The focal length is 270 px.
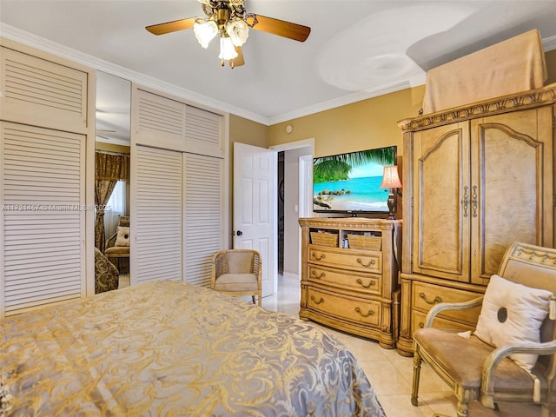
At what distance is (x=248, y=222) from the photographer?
3828mm

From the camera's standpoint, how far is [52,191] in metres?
2.32

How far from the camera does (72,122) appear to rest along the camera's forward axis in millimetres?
2424

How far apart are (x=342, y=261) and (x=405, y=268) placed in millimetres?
617

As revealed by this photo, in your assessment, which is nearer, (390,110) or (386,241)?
(386,241)

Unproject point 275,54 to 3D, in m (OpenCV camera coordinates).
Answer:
(-0.02, -1.38, 2.41)

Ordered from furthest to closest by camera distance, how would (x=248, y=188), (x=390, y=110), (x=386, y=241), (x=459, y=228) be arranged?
(x=248, y=188), (x=390, y=110), (x=386, y=241), (x=459, y=228)

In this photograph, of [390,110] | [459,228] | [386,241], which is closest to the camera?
[459,228]

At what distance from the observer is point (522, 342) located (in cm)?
136

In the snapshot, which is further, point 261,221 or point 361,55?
point 261,221

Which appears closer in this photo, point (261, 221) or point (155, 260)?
point (155, 260)

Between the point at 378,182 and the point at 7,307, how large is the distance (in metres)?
3.54

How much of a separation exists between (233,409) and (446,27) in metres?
2.70

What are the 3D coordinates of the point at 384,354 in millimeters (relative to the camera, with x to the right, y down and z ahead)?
(966, 1320, 2439)

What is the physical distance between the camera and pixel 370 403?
1.09 metres

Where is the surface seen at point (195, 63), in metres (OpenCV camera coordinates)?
(-0.80, -1.40, 2.61)

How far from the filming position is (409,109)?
2863 mm

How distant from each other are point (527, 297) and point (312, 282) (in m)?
1.91

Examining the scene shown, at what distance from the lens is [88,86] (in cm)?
252

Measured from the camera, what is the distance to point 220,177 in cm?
363

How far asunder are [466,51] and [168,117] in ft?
9.93

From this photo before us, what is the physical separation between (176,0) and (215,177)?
204cm

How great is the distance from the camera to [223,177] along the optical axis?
366cm
